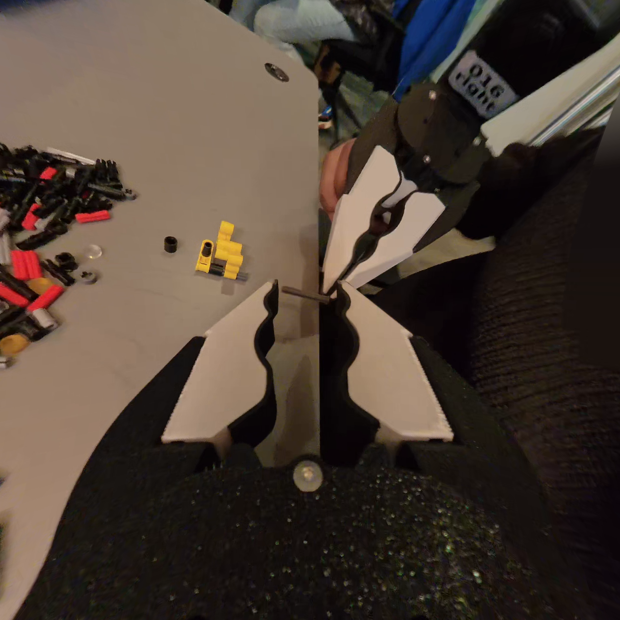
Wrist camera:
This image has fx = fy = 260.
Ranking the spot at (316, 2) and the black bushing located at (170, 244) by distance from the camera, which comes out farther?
The spot at (316, 2)
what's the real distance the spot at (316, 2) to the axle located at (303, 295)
~175.1 centimeters
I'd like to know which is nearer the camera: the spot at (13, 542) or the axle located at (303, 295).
The spot at (13, 542)
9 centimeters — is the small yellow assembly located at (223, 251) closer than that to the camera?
No
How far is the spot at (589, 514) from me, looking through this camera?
~11.4 centimeters
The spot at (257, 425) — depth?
~7.0 centimeters
